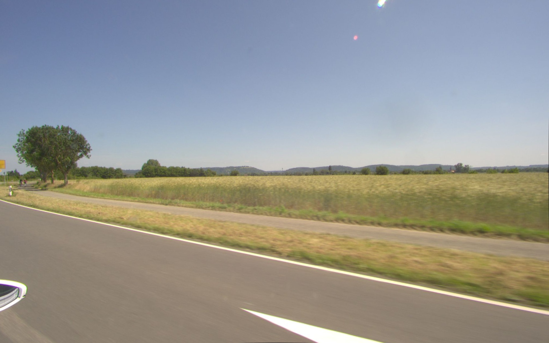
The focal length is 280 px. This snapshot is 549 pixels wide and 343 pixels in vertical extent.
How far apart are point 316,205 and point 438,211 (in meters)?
4.96

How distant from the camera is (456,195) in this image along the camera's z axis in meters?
10.9

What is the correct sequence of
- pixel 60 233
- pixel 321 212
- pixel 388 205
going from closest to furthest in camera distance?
1. pixel 60 233
2. pixel 388 205
3. pixel 321 212

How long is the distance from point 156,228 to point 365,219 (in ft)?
23.5

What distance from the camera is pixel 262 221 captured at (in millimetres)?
10749

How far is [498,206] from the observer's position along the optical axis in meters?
10.2

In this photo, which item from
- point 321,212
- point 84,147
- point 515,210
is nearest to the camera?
point 515,210

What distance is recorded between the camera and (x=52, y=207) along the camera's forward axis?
1459cm

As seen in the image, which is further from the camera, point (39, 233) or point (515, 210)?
point (515, 210)

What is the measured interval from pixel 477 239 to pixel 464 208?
9.56ft

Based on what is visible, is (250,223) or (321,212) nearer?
(250,223)

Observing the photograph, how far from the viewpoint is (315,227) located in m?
9.51

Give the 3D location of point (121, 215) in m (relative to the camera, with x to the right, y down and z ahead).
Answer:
(-6.21, 1.50, 11.34)

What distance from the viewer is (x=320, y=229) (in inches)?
361

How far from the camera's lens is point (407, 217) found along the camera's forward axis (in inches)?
398

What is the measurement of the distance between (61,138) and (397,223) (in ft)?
153

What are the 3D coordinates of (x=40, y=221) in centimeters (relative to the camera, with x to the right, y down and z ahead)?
(-853, 155, 1020)

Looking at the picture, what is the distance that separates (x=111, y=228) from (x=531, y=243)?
1196cm

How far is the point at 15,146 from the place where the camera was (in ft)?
205

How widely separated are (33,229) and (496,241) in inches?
527

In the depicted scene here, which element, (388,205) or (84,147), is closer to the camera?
(388,205)

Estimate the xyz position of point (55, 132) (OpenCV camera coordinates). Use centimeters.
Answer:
(-3156, -612, 4039)

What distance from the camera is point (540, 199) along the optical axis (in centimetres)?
897
